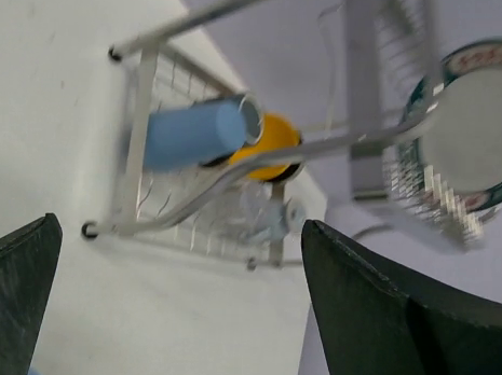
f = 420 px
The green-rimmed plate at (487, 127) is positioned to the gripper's right.
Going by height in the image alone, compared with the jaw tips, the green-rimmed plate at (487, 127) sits higher.
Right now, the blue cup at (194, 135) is 36.7 cm from the gripper tips.
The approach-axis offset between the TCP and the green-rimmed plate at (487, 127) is 25.2 cm.
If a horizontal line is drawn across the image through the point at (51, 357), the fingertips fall above it.
